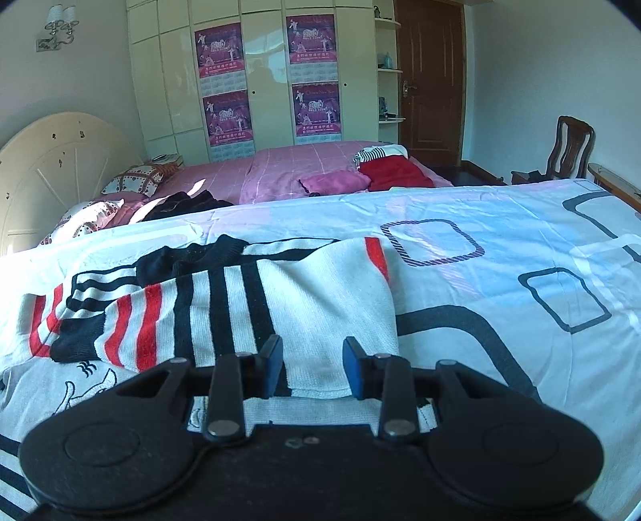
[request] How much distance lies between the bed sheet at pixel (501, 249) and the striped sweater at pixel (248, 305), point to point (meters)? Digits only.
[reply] 0.322
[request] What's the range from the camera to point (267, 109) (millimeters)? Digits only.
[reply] 2217
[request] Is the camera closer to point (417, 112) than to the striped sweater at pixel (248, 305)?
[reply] no
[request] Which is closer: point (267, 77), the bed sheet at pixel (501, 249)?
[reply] bed sheet at pixel (501, 249)
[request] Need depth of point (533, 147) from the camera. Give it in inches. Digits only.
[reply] 76.8
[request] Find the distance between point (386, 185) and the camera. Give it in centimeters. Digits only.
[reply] 115.2
